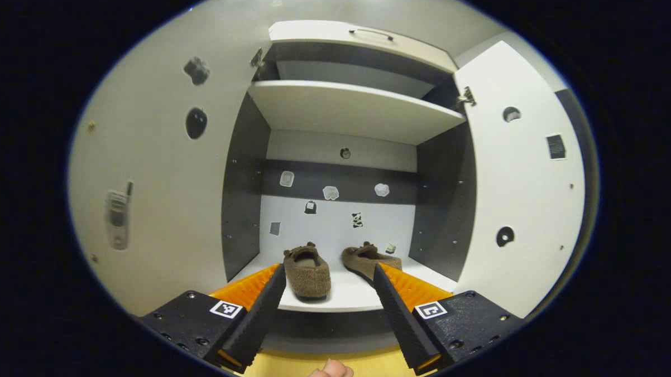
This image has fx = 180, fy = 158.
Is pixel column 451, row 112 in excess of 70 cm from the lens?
Nope.
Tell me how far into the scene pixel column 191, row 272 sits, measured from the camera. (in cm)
13.2
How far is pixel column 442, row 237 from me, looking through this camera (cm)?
35.9
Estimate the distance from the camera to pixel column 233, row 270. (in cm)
28.6
